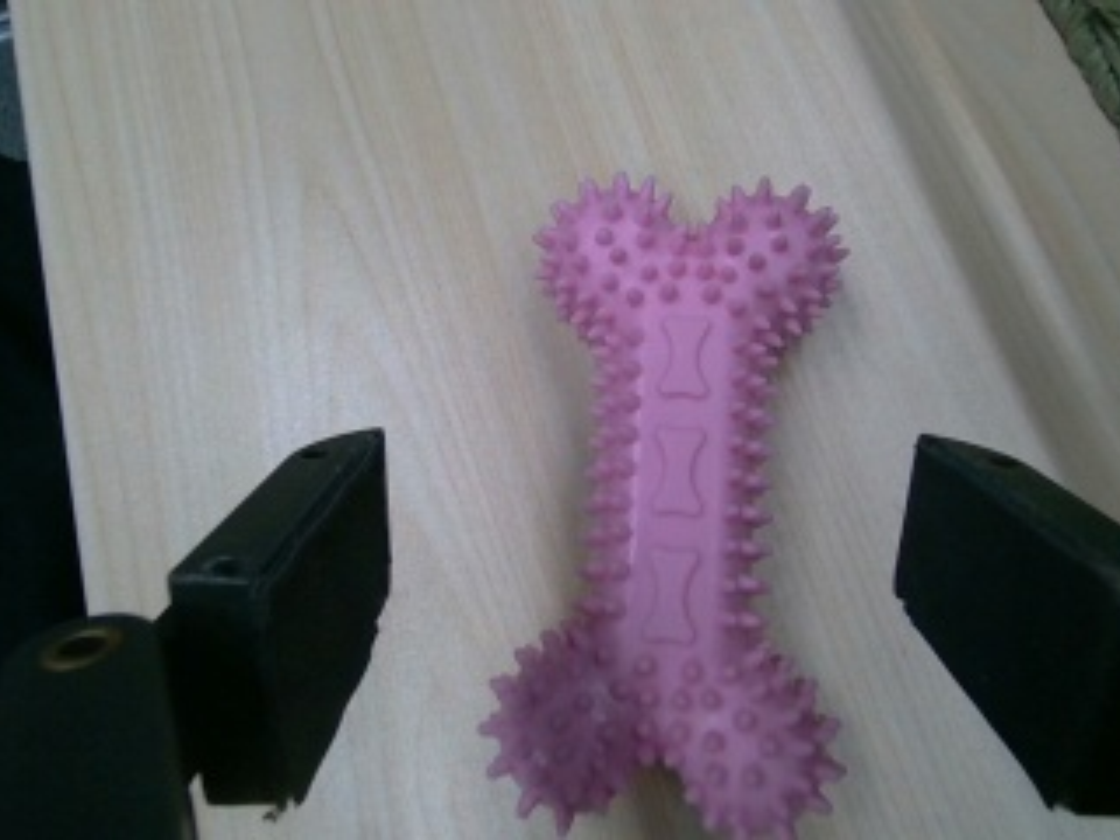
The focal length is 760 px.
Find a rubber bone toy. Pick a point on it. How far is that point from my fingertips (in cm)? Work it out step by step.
Where the fingertips would meet: at (628, 478), depth ≈ 11.2 cm
Rubber bone toy: at (656, 684), depth ≈ 12.1 cm
Ahead = object depth - fingertip depth = 12.1 - 11.2 = 0.9 cm
Right of the fingertips ≈ 0.5 cm
Down from the fingertips ≈ 3.3 cm
Total distance = √(ahead² + right² + down²) = √(0.9² + 0.5² + 3.3²) = 3.5 cm
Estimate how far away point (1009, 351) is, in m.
0.16
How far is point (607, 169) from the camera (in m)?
0.18
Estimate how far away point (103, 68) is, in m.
0.20
